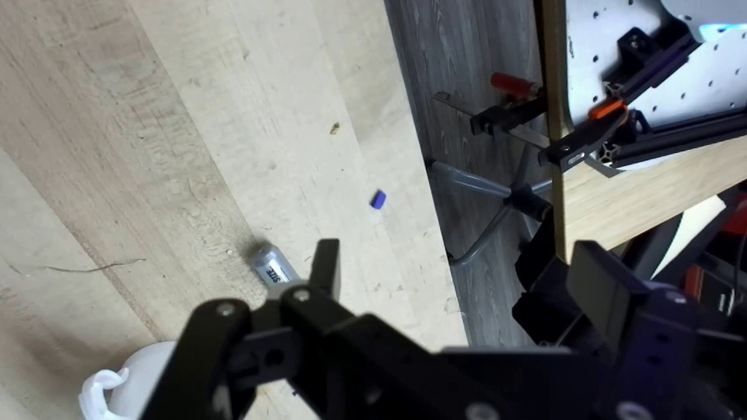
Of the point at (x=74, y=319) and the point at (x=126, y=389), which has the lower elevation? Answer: The point at (x=74, y=319).
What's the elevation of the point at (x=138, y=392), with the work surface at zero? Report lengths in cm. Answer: 4 centimeters.
